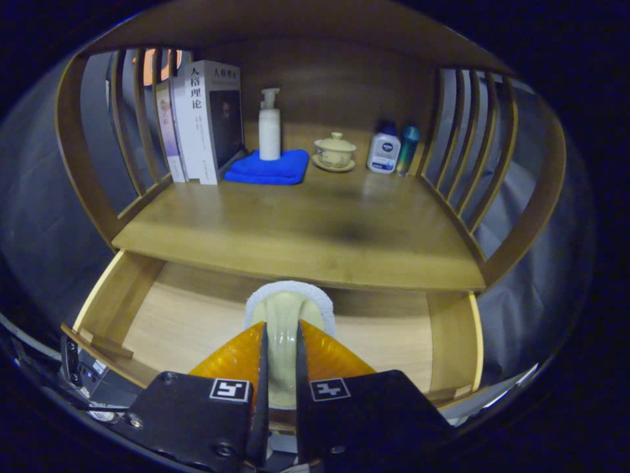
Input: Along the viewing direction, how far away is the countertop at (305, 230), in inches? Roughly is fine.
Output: 10 inches.
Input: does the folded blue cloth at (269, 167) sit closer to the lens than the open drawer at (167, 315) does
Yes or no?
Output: No.
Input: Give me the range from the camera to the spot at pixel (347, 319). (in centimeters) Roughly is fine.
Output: 28 centimeters.
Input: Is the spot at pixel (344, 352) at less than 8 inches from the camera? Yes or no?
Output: Yes.
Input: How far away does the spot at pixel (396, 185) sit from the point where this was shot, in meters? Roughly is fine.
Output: 0.40 meters.
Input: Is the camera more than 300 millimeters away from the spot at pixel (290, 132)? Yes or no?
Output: Yes.
